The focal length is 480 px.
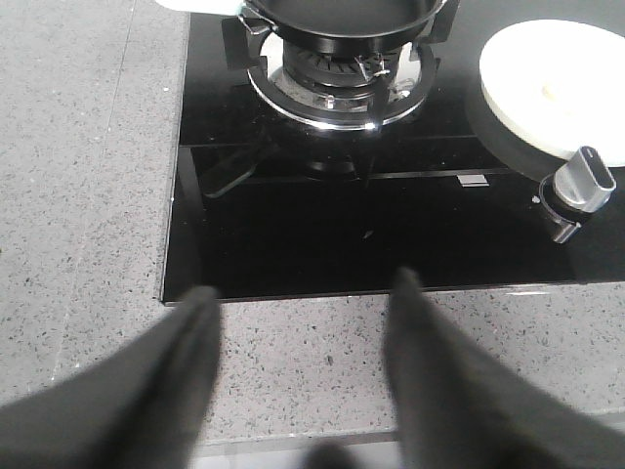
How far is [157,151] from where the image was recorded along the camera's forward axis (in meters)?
0.399

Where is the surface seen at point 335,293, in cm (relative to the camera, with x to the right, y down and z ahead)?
(1.5, 5.6, 32.9)

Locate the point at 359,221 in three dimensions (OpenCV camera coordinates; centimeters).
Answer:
(3.5, 0.7, 36.4)

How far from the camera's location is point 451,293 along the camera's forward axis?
333 millimetres

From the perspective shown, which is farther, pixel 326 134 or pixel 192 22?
pixel 192 22

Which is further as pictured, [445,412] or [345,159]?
[345,159]

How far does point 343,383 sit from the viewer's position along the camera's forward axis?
0.295 m

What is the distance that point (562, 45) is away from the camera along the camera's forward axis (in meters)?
0.478

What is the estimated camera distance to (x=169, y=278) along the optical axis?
1.085 feet

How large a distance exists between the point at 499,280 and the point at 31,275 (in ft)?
1.064

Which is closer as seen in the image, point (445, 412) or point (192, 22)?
point (445, 412)

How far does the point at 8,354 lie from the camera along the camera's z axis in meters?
0.299

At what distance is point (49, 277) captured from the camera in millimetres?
330

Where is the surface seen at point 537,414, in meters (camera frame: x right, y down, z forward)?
(0.032, 0.029, 0.070)

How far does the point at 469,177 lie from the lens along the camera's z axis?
393 mm

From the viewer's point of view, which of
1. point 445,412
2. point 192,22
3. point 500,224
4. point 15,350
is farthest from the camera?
point 192,22

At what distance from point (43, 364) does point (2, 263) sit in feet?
0.282

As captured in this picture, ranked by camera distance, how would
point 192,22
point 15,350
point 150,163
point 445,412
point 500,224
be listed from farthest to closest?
point 192,22 > point 150,163 > point 500,224 > point 15,350 > point 445,412

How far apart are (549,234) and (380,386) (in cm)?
17.7

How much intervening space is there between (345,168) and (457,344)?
1.010ft

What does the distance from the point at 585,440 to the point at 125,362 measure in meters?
0.070

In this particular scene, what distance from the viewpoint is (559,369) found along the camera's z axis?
30.7cm

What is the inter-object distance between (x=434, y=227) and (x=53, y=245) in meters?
0.278
